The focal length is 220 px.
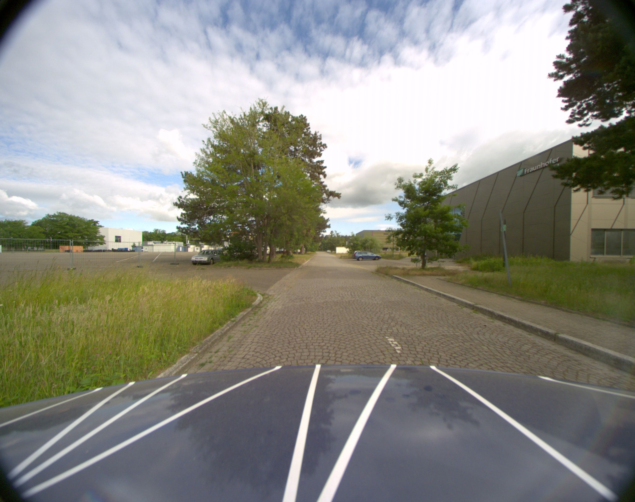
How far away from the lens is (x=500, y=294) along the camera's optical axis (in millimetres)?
7611

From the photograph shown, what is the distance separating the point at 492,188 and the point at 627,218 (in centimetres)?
1008

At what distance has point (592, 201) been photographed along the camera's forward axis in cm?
1705

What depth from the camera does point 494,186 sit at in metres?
24.6

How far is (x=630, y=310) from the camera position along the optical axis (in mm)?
4677

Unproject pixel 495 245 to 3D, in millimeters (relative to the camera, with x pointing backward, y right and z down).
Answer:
(-24659, 19538, -863)

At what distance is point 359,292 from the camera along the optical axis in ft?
28.4

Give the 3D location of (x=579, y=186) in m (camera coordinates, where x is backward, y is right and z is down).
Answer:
(-8.51, 9.93, -2.55)

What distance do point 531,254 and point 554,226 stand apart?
3.03 metres

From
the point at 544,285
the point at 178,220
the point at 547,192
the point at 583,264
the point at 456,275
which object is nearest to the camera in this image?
the point at 544,285

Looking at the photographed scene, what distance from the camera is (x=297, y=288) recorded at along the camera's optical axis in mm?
9538

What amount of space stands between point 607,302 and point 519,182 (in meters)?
22.0

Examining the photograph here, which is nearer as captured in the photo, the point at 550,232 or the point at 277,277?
the point at 277,277

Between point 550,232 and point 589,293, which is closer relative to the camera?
point 589,293

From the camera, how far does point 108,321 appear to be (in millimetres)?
3070

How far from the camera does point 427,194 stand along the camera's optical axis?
572 inches

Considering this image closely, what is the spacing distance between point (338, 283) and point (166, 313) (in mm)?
7741

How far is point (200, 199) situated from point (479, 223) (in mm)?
31235

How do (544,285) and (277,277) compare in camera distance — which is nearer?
(544,285)

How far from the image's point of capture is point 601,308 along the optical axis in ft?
17.8

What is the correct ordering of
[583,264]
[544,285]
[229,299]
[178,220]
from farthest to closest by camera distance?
[178,220]
[583,264]
[544,285]
[229,299]

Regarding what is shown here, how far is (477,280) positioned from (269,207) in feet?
45.4

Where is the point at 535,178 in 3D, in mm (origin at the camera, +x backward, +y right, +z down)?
(-19995, 19452, -6684)
